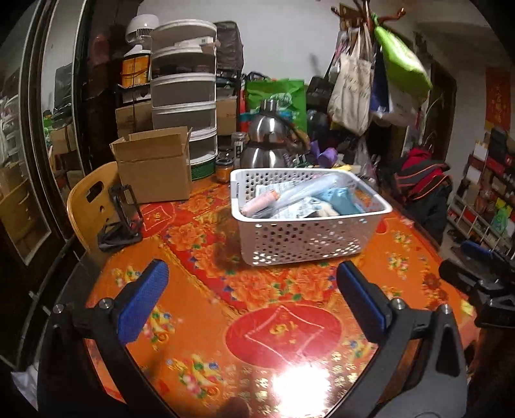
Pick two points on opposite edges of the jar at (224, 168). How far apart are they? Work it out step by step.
True size ≈ 8.6 cm
Edge pixels: (224, 158), (224, 183)
Apparent size = 183 − 158 = 25 px
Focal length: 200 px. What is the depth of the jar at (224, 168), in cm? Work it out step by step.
Depth = focal length × true size ÷ apparent size = 200 × 8.6 ÷ 25 = 68.8 cm
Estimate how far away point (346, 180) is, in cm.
47.3
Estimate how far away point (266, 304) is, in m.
0.295
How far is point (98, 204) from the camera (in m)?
0.523
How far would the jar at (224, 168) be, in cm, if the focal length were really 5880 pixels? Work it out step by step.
Depth = focal length × true size ÷ apparent size = 5880 × 8.6 ÷ 25 = 2022.7 cm
